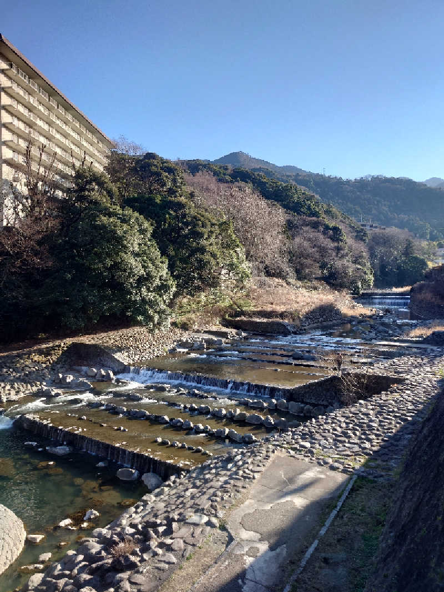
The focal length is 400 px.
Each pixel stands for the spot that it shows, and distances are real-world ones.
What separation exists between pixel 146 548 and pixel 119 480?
12.8 feet

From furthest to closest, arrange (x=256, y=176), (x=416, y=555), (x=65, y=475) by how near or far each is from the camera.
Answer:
(x=256, y=176) → (x=65, y=475) → (x=416, y=555)

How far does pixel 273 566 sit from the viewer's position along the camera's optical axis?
422 cm

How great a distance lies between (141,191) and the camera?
109 ft

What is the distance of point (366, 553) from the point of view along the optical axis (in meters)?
4.30

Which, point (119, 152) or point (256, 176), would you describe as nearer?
point (119, 152)

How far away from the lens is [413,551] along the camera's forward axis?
2873mm

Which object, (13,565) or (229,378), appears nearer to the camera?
(13,565)

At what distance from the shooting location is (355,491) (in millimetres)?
5645

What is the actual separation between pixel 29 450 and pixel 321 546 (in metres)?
8.03

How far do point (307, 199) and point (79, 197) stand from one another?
41.6m

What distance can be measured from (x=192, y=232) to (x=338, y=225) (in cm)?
3581

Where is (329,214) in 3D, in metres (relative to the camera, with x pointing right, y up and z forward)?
(16.21, 12.21, 60.28)

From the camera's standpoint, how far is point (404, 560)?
114 inches

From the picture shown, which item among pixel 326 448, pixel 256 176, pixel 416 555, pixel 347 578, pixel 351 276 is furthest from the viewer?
pixel 256 176

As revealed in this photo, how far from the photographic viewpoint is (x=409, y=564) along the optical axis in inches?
110

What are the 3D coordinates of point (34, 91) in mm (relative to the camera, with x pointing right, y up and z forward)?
(-15519, 16895, 33156)

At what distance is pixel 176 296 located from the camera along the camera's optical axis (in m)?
23.6

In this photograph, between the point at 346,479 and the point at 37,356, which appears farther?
the point at 37,356

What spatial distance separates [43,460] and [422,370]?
1142 centimetres

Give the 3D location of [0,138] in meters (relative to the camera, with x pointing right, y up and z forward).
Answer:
(-15.89, 11.35, 28.84)

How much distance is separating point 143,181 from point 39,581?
123 feet

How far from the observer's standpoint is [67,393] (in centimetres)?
1420
